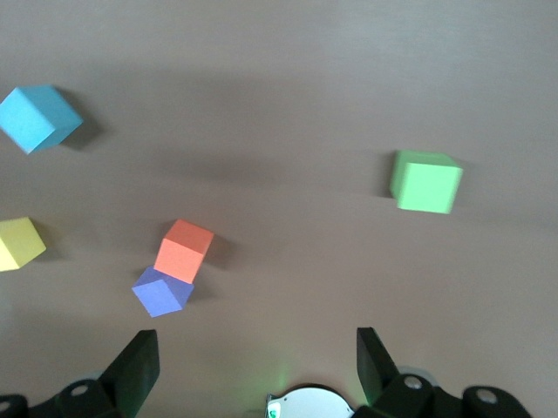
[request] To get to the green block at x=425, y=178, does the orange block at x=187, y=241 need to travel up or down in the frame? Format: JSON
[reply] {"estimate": "up"}
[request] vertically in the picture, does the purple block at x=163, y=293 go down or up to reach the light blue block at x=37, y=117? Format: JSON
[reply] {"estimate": "up"}
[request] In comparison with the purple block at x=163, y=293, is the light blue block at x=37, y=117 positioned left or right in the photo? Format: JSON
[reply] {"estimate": "left"}
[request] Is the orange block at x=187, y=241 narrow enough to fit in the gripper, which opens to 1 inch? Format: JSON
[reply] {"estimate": false}
